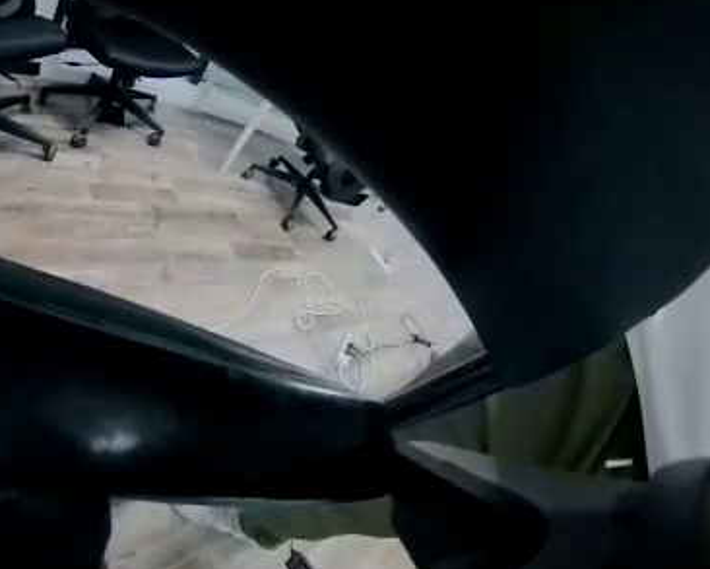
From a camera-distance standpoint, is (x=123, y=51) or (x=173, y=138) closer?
(x=123, y=51)

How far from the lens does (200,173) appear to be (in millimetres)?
1329

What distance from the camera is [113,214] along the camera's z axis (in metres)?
0.811

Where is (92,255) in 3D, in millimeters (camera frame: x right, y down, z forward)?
(-808, -115, 676)

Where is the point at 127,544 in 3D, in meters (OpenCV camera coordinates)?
(-0.482, 0.622, 0.386)

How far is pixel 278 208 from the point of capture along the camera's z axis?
169.6 cm

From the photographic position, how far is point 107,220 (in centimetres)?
78.1

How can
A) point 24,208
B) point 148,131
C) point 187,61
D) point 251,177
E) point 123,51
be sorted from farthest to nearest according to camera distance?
point 251,177, point 148,131, point 187,61, point 123,51, point 24,208

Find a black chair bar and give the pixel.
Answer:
(68, 362)

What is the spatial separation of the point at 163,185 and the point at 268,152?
1131mm

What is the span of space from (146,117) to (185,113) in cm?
54.5

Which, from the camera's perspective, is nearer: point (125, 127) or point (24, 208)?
point (24, 208)

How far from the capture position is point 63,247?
1.981 ft

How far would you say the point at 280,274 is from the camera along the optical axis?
1.356m

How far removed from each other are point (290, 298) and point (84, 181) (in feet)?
3.306

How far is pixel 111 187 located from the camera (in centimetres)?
86.0

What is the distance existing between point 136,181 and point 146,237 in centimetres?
32.5

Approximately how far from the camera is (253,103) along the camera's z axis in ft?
6.970
